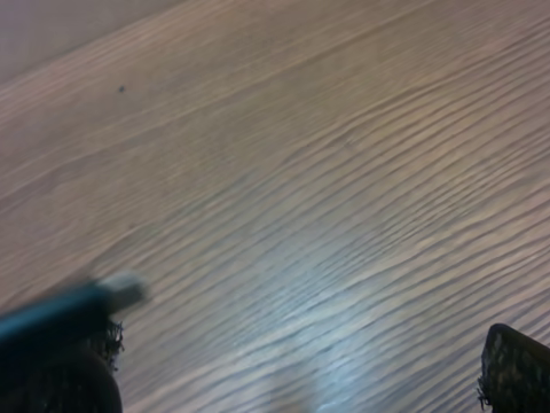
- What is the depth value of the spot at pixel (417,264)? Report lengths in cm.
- About 25.2 cm
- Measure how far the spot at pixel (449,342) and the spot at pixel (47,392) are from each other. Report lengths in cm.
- About 22.3 cm
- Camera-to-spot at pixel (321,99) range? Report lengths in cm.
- About 33.1 cm
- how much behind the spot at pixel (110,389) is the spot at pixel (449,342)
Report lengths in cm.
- About 13.2 cm
